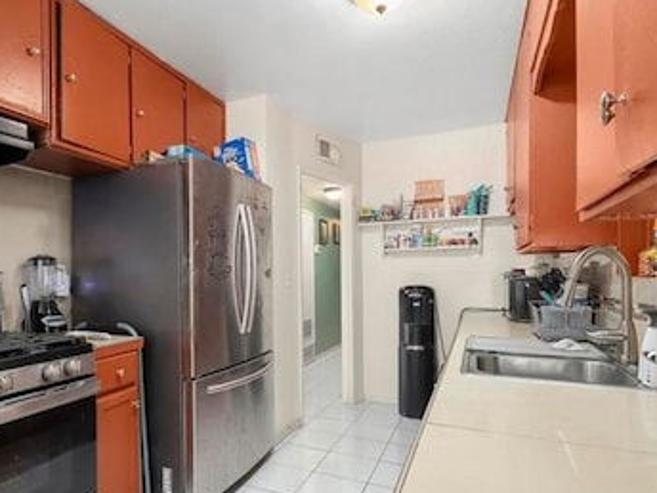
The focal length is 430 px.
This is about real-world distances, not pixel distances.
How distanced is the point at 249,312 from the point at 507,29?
1.86 meters

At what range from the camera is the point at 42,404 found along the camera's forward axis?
127 centimetres

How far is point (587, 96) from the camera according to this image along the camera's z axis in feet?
3.46

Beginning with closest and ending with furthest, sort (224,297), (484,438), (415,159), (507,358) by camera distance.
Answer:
(484,438) < (507,358) < (224,297) < (415,159)

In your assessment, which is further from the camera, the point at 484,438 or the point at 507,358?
the point at 507,358

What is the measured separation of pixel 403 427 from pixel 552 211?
2.08 meters

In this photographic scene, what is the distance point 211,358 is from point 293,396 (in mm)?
1231

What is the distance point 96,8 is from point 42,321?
1420mm

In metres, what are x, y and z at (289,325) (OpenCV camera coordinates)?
(-0.32, 0.57, 3.02)

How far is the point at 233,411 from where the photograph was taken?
85.0 inches

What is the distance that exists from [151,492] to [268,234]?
149 centimetres

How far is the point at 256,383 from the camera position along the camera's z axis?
2.36 metres

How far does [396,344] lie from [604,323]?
185cm

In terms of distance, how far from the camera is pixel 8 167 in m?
1.84

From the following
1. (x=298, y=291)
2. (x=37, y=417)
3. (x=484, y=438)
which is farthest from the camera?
(x=298, y=291)

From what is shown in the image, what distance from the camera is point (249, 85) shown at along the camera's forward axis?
2628mm

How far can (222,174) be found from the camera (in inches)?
84.0

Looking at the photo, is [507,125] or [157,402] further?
[507,125]

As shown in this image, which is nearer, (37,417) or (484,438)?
(484,438)

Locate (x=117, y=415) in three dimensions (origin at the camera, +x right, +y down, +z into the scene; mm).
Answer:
(-938, 744, 1720)

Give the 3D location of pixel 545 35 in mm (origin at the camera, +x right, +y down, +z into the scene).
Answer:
(654, -658, 1511)

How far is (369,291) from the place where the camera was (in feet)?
13.0

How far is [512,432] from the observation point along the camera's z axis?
910 mm
